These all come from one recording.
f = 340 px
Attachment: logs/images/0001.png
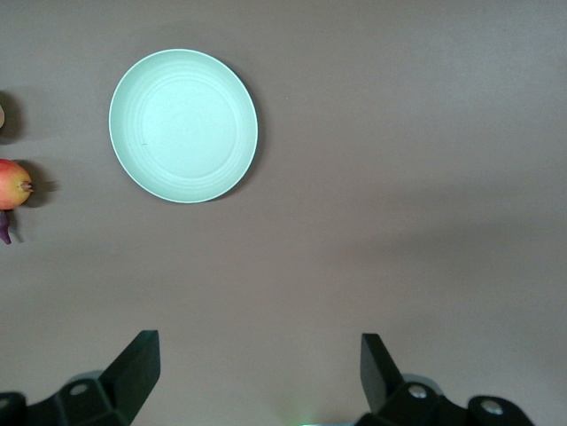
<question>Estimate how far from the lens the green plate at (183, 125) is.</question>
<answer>0.534 m</answer>
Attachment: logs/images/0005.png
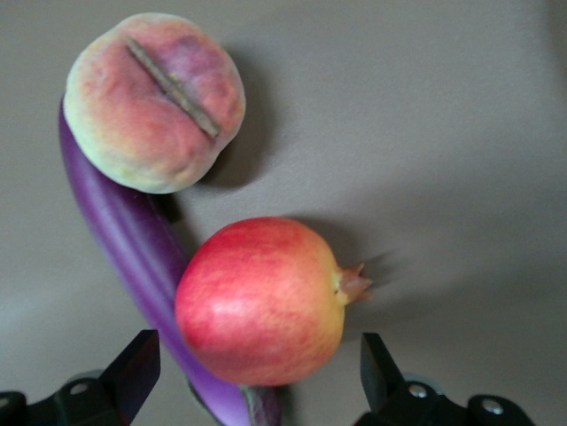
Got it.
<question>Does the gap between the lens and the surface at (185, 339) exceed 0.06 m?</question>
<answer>Yep</answer>
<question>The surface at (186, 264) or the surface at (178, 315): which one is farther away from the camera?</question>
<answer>The surface at (186, 264)</answer>
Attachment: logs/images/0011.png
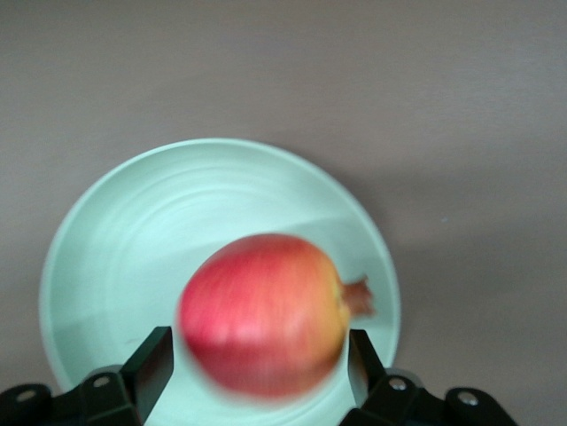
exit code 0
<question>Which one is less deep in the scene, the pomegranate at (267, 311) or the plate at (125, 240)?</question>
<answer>The pomegranate</answer>
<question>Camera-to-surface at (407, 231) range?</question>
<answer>0.236 m</answer>
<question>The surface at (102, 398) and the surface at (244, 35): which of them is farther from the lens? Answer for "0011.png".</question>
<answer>The surface at (244, 35)</answer>
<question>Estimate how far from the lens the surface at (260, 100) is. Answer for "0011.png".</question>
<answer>0.228 m</answer>
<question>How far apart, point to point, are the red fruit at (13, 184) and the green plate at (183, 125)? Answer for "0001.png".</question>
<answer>0.269 m</answer>
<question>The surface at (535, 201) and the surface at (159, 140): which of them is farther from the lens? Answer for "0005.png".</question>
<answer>The surface at (535, 201)</answer>
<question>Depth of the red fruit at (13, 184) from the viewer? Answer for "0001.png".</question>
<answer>0.512 m</answer>
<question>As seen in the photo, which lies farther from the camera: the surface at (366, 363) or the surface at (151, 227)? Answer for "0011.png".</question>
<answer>The surface at (151, 227)</answer>
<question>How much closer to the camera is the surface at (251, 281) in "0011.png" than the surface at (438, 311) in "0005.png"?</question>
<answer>0.050 m</answer>
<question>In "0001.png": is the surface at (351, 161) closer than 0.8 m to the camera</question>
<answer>Yep</answer>
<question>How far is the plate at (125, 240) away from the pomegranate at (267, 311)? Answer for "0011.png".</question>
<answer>0.146 m</answer>
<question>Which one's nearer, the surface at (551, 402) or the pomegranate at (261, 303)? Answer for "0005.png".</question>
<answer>The pomegranate at (261, 303)</answer>
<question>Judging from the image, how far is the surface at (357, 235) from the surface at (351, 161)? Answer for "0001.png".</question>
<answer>0.123 m</answer>
